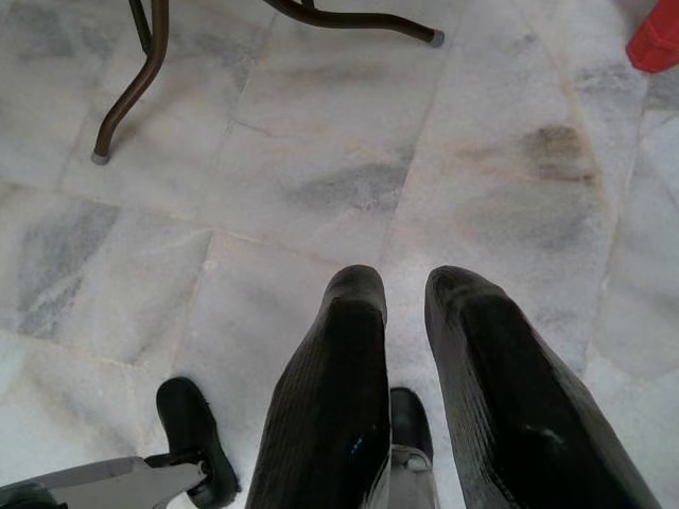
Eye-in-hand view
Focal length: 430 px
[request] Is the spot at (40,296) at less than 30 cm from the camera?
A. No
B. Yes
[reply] A
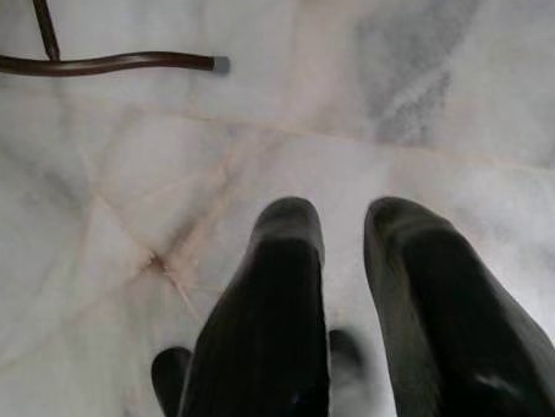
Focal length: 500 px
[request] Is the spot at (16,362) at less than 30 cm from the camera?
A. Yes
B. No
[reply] B
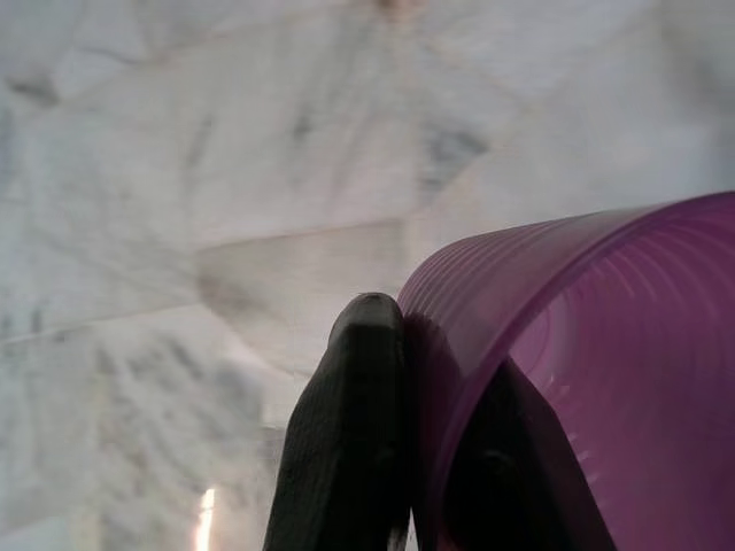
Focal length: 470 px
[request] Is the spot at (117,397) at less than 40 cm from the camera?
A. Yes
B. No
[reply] B
